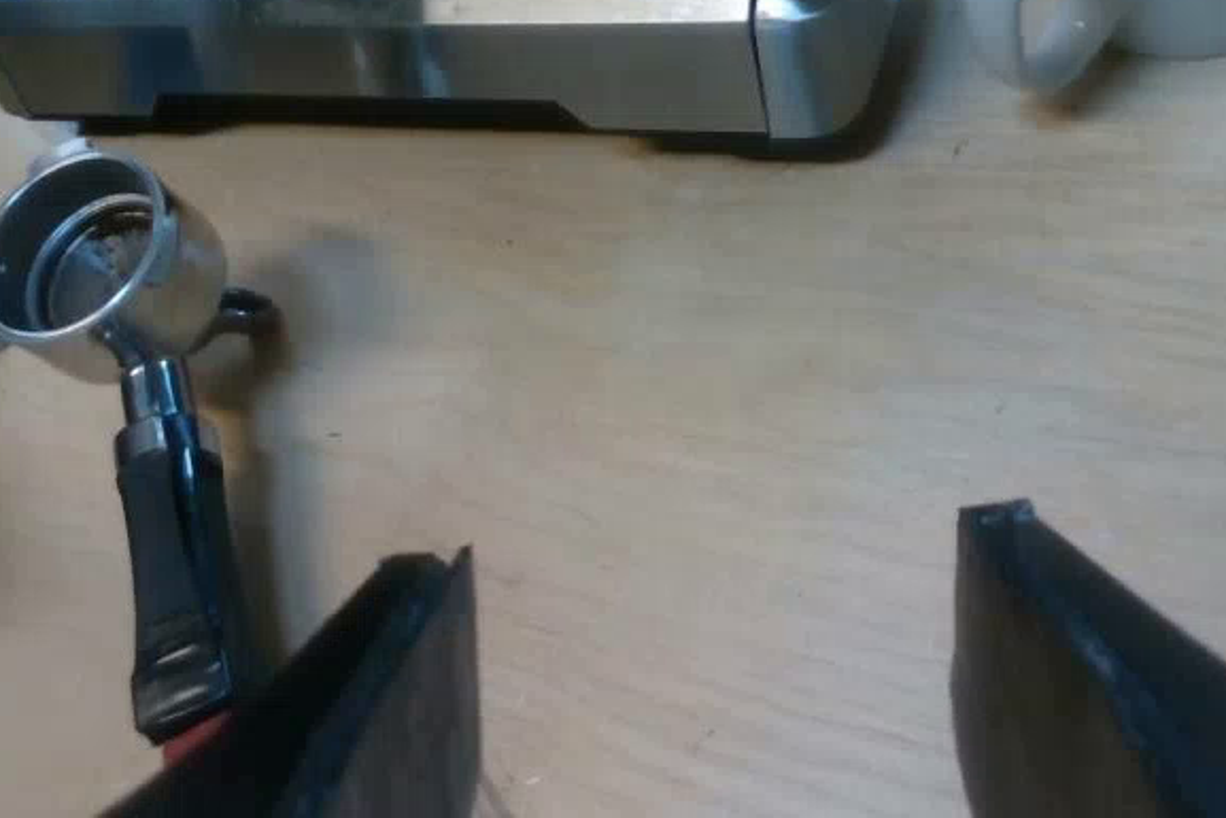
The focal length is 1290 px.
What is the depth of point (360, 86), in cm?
40.2
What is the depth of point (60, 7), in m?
0.428
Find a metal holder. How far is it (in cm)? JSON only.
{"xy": [103, 270], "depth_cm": 36.7}
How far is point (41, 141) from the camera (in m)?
0.487
